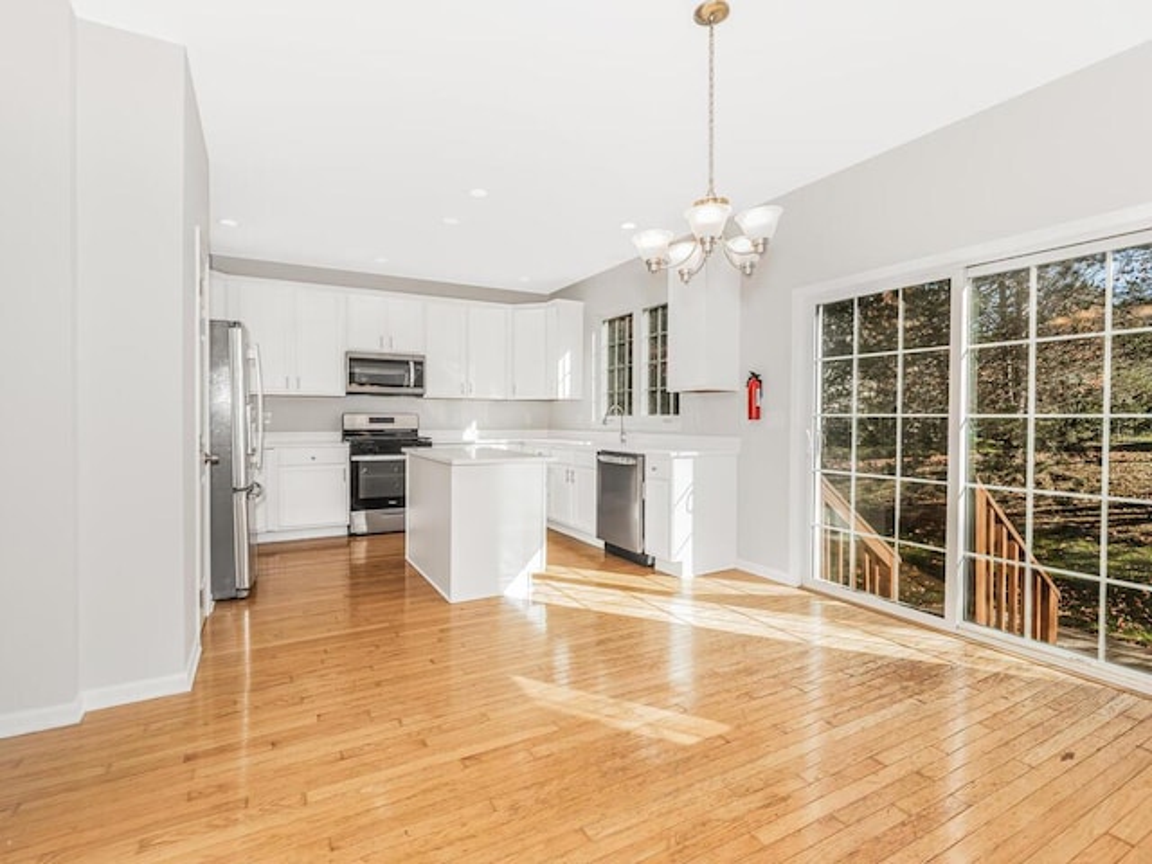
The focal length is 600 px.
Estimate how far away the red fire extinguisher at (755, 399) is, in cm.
439.5
